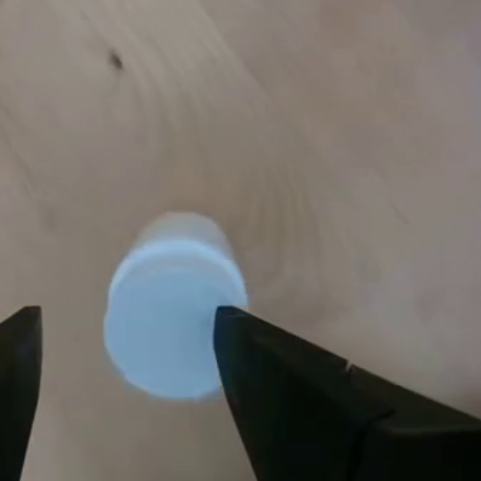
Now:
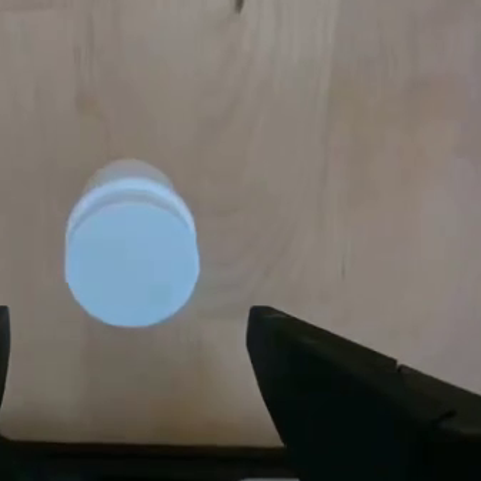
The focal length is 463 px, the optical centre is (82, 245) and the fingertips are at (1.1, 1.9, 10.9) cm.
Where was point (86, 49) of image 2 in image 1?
[28, 181]
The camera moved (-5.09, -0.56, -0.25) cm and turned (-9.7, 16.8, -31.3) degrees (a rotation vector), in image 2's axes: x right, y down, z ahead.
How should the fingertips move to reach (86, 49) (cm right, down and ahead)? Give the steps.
Match in image 1: (28, 181)
Lens distortion: small
Corrected for the turn = (28, 181) rotated by (9.7, -16.8, 31.3) degrees = (-47, 34)
Parallax in x = -47 − 86 = -133 px
Pixels from centre = -47 − 82 = -129 px
Depth = (focal length × move right − pixels from centre × move ahead) / parallax = (463 × (-5.09) − (-129) × (-0.25)) / (-133) = (-2356.67 − 32.25) / (-133) = -2388.92 / (-133) = 18.0 cm
Right of the camera = (x − centre x) × depth / focal length = (86 − 82) × 18.0 / 463 = 0.2 cm
Down from the camera = (y − centre y) × depth / focal length = (49 − 245) × 18.0 / 463 = -7.6 cm
From the fingertips = (right, down, depth) − fingertips = (0.2, -7.6, 18.0) − (1.1, 1.9, 10.9) = (-0.9, -9.5, 7.1) cm
Is that point where the fingertips would close? no
